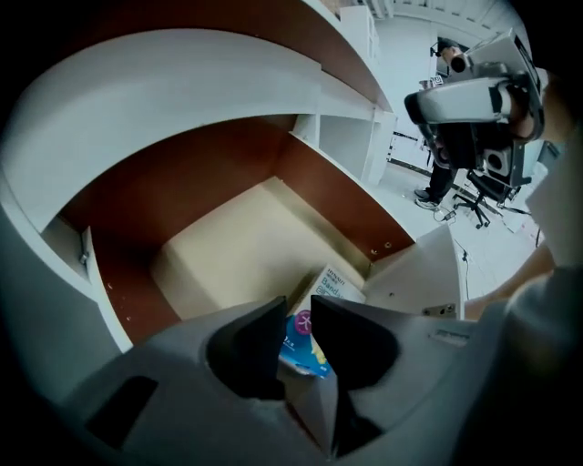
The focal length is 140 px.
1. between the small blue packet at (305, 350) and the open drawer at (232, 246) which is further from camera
open drawer
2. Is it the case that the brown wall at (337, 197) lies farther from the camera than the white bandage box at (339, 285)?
Yes
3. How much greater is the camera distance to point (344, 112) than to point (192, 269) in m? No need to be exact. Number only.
0.10
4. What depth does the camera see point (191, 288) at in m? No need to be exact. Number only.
0.15
